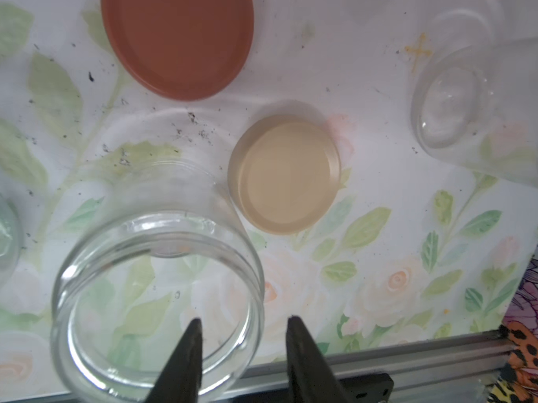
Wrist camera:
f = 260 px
Q: The beige lid: how far in front of the fingers, along the direction the hand points? Tell me briefly.
A: Around 11.4 centimetres forward.
Q: am i left of the beige lid
A: Yes.
